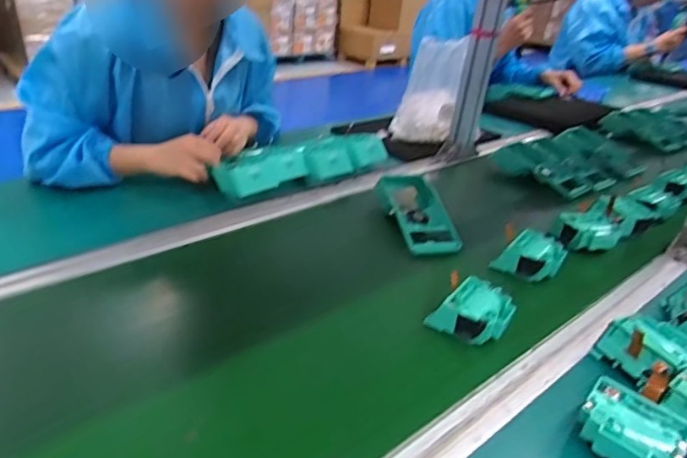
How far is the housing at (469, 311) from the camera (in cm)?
55.1
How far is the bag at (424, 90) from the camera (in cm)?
104.7
